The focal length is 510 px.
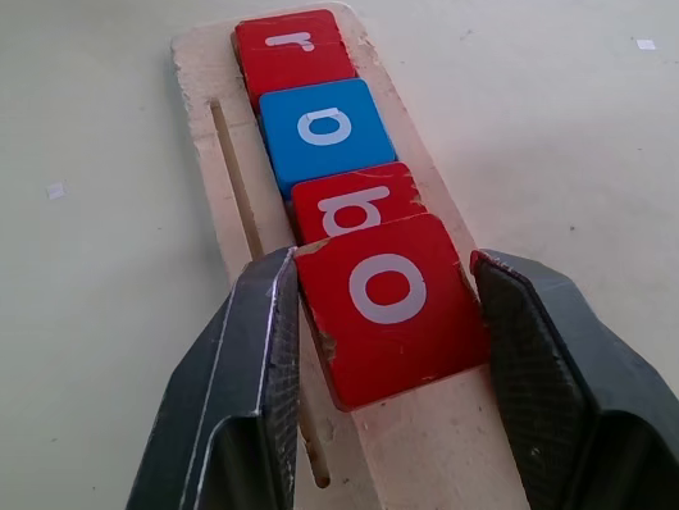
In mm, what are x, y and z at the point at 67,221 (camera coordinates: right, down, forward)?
(-71, -9, 128)

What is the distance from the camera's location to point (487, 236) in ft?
0.425

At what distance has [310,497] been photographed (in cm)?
9.8

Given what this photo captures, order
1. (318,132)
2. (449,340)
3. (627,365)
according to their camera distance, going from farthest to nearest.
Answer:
(318,132) → (449,340) → (627,365)

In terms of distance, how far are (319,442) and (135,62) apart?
12.7 cm

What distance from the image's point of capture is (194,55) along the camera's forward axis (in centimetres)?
15.1

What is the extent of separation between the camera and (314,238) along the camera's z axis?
4.59 inches

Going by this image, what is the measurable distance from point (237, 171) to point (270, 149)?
0.035 ft

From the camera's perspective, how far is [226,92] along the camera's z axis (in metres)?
0.145

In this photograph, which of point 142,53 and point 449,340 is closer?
point 449,340

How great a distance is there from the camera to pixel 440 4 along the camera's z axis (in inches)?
6.73

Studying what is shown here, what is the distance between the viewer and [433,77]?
15.5 centimetres

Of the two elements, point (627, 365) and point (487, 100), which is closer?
point (627, 365)

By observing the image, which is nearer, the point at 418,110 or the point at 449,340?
the point at 449,340

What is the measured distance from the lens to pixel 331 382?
0.101 metres

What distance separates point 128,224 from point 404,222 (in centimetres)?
7.1

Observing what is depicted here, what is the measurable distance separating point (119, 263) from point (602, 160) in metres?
0.134

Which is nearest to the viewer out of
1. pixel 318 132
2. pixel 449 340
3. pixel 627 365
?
pixel 627 365

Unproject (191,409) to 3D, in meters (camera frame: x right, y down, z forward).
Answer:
(-0.018, 0.019, 0.062)

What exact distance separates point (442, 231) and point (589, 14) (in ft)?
0.387

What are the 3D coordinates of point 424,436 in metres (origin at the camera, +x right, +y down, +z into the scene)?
(0.017, 0.037, 0.103)

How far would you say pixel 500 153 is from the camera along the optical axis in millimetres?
143
